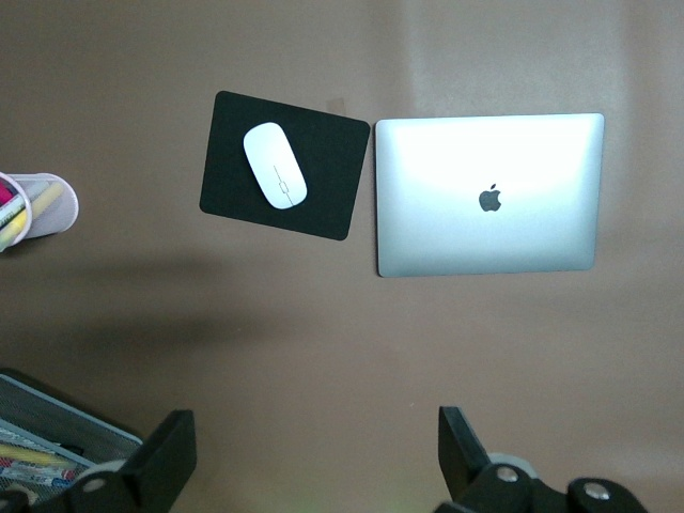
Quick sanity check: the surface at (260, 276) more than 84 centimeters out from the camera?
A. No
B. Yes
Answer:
A
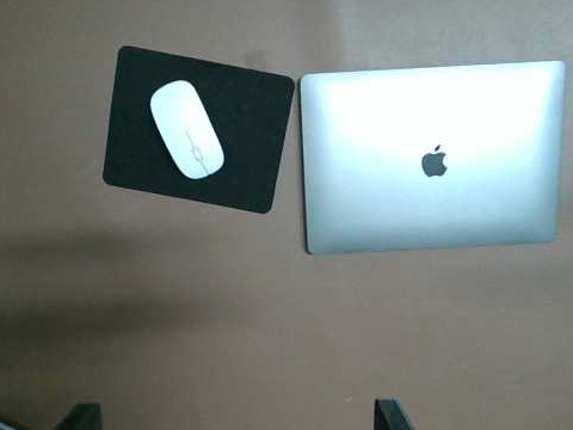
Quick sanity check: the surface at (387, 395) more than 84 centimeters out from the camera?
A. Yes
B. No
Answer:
B
